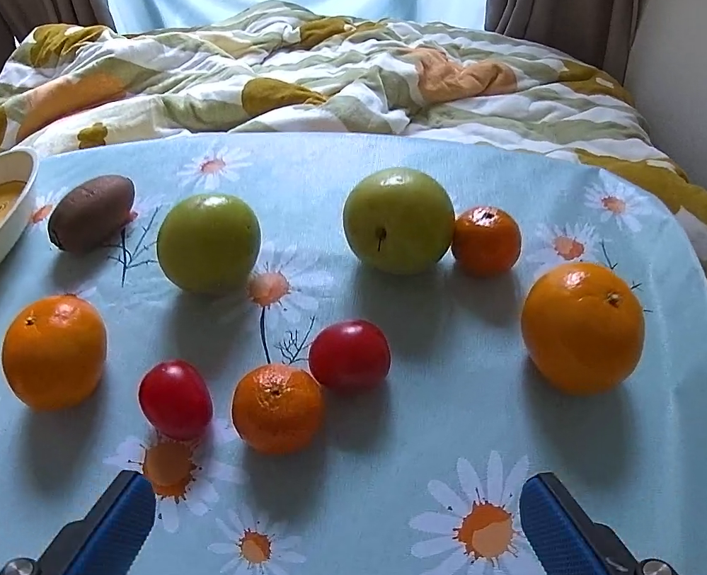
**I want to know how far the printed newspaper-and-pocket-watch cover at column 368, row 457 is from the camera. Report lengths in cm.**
No printed newspaper-and-pocket-watch cover visible

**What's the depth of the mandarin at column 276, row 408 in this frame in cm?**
14.8

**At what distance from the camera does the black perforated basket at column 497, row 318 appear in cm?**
Black perforated basket not found

